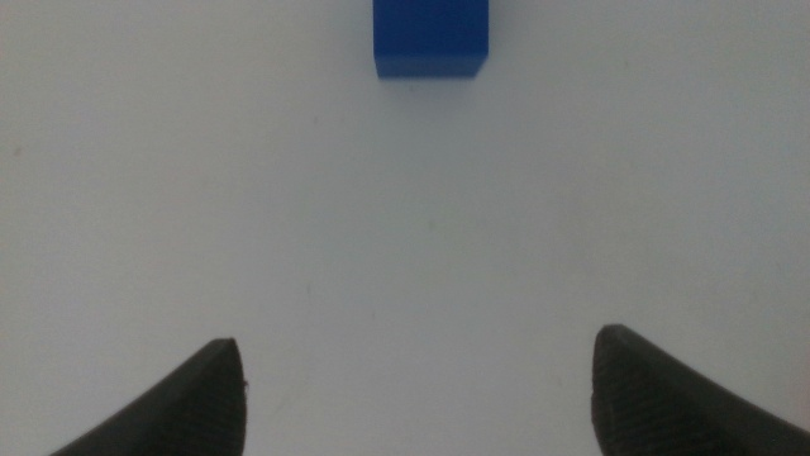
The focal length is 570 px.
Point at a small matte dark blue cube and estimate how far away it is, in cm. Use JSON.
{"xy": [432, 32], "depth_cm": 25.4}
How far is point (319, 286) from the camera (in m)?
0.309
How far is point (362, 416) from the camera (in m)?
0.313
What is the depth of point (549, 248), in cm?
30.9
